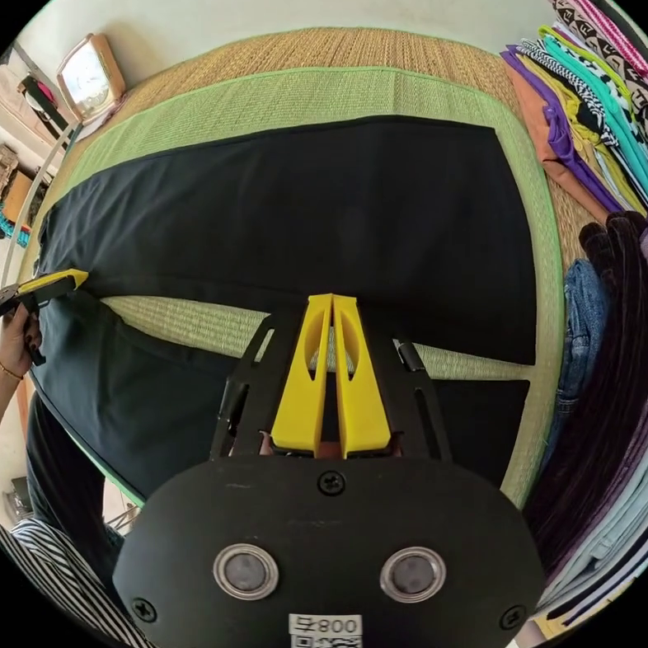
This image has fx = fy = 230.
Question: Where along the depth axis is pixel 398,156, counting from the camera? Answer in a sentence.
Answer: It's about 19.7 centimetres away.

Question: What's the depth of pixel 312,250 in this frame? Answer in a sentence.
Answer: I'd say 20.4 centimetres.

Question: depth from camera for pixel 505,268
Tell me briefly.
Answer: 17.4 centimetres from the camera.

